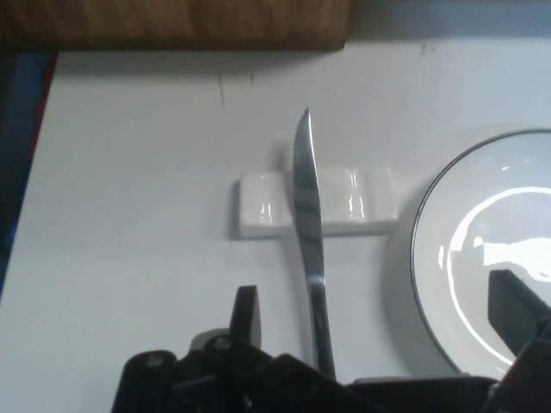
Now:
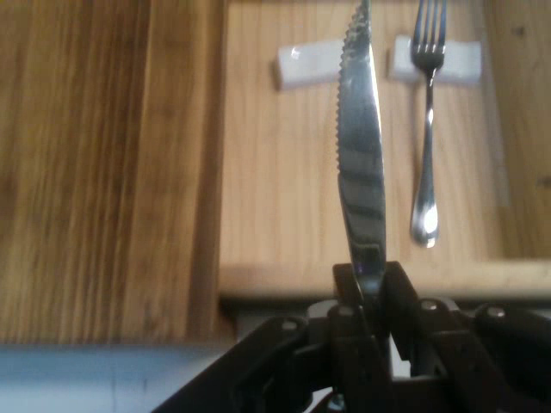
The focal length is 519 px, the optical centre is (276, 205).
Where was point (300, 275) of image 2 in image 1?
out of view
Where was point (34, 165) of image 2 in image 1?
out of view
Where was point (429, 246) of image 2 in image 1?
out of view
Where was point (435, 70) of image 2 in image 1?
out of view
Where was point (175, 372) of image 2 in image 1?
[281, 68]
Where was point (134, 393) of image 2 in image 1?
[240, 86]
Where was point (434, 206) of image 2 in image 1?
out of view
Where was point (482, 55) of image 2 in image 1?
out of view
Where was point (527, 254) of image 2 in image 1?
out of view
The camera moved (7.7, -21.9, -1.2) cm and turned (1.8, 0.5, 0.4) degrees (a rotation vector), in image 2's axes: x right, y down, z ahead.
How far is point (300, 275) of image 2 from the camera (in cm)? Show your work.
In image 1: out of view, so can't triangulate
Depth by eye ≈ 31.1 cm
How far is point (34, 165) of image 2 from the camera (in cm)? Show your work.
In image 1: out of view, so can't triangulate
Depth by eye ≈ 31.4 cm
